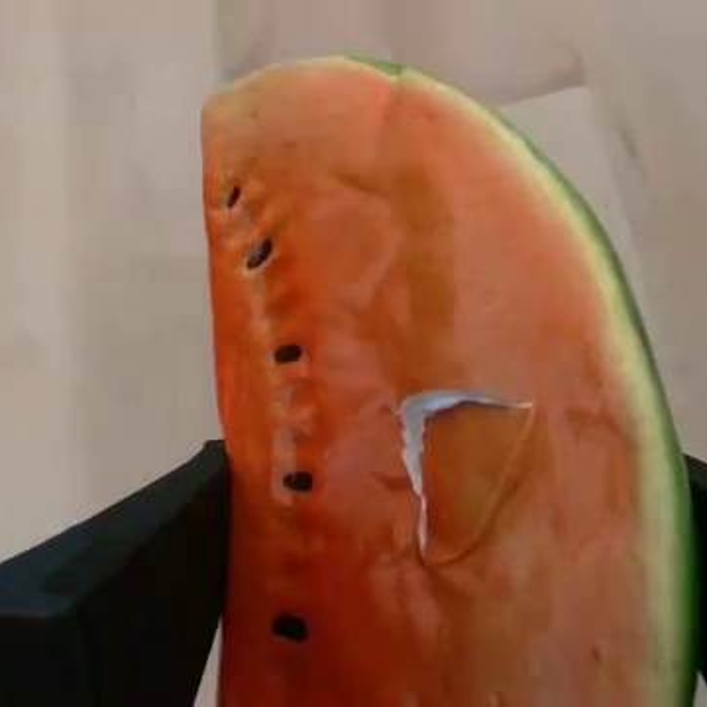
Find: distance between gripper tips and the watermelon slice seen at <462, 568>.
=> About 36 mm.
